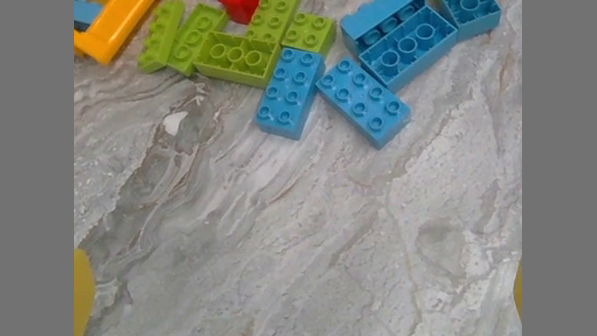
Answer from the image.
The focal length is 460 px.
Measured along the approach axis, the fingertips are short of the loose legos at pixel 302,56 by 25.1 centimetres.
